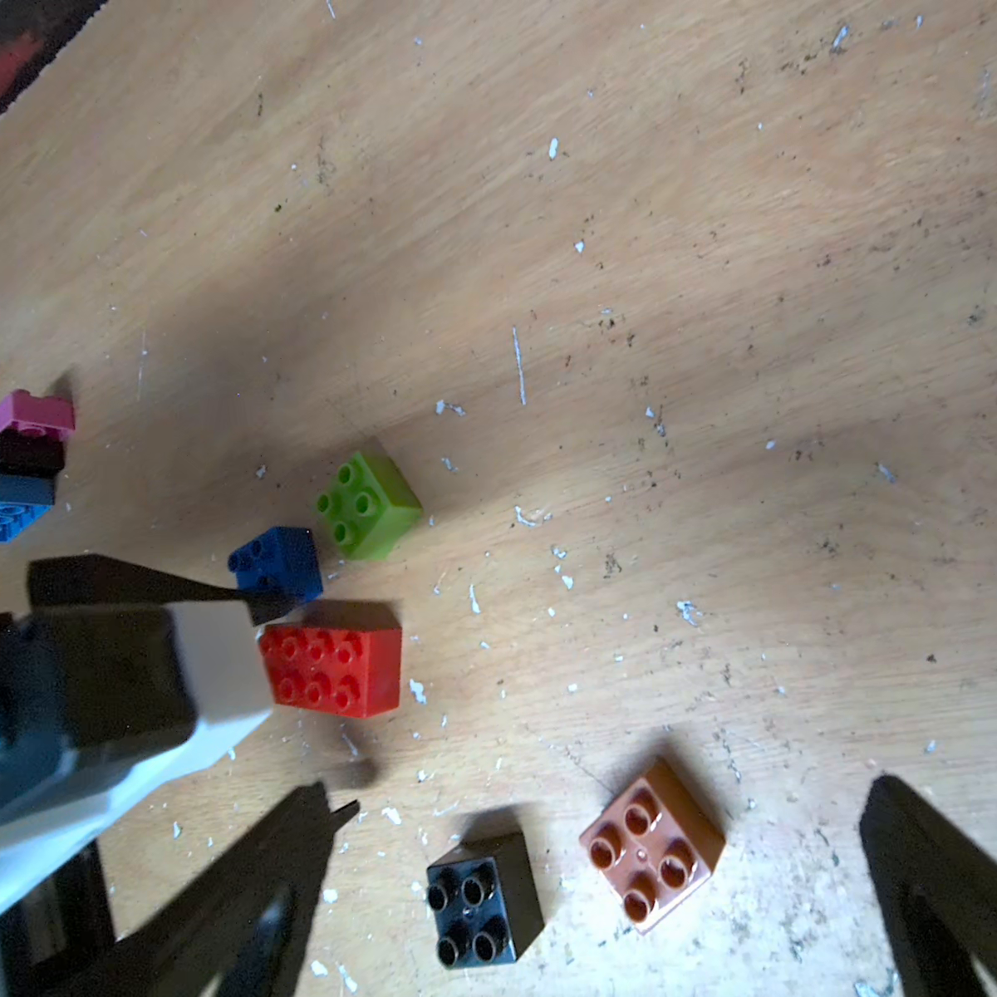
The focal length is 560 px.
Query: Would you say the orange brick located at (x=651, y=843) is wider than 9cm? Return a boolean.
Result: False
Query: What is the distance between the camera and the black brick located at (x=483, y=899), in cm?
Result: 18.7cm
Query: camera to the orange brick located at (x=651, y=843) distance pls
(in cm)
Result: 17.0cm
